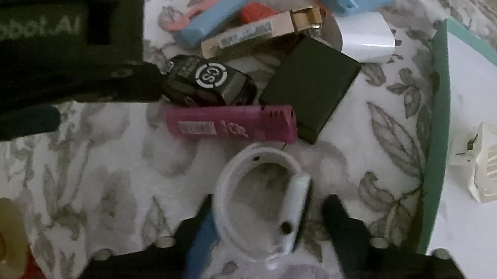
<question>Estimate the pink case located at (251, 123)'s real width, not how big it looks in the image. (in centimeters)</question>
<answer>1.6 cm</answer>
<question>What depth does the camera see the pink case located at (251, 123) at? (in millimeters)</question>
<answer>109 mm</answer>
